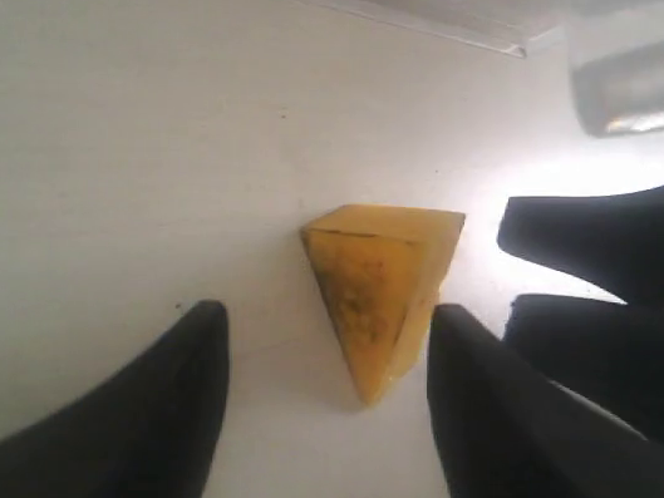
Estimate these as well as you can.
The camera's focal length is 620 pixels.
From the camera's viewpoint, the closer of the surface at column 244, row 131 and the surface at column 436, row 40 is the surface at column 244, row 131.
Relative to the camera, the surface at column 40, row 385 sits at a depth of 16 centimetres.
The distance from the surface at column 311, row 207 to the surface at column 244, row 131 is 4 centimetres.
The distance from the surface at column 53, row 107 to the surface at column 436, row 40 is 23 centimetres.
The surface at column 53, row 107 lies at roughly 18 centimetres from the camera.
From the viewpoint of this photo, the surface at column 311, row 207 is 24 centimetres away.
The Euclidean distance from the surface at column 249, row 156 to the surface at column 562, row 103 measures 30 centimetres.
